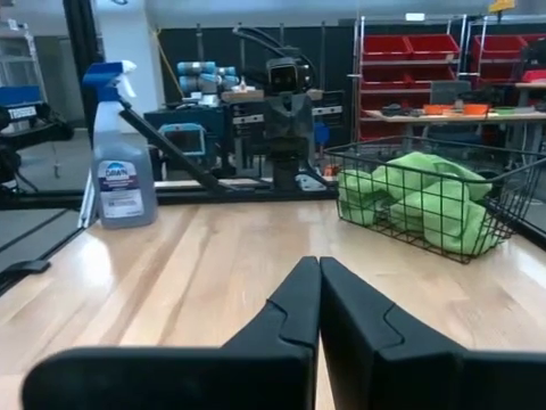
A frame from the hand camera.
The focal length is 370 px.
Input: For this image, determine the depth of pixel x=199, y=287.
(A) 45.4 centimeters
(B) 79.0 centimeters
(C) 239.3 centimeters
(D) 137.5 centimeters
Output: A
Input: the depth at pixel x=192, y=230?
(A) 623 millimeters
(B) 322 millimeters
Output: A
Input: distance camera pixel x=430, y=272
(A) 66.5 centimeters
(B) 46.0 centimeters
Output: B
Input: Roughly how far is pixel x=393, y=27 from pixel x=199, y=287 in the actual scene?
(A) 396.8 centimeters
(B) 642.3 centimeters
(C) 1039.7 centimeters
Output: A
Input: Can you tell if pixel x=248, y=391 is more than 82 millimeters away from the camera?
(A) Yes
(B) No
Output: B
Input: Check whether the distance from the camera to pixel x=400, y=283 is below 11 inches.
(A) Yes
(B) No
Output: B
